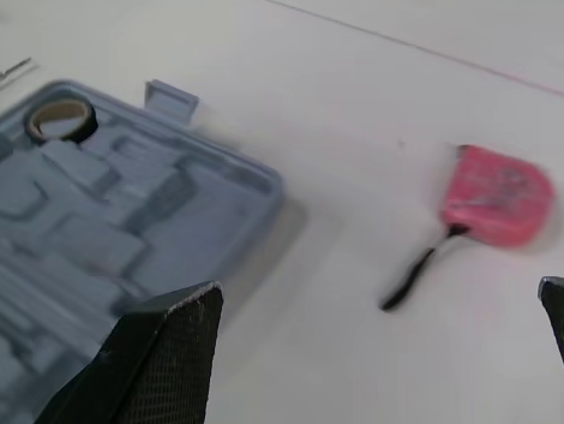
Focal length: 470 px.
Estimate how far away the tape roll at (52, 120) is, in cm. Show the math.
Real span ≈ 4.6 cm
Edge pixels: (26, 122), (96, 119)
Span in pixels = √((96 - 26)² + (122 - 119)²) = 70 px
Distance = focal length · real span / span in pixels = 470 · 4.6 / 70 = 30.9 cm
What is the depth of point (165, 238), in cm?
25.6
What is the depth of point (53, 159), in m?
0.28
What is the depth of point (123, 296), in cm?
22.9
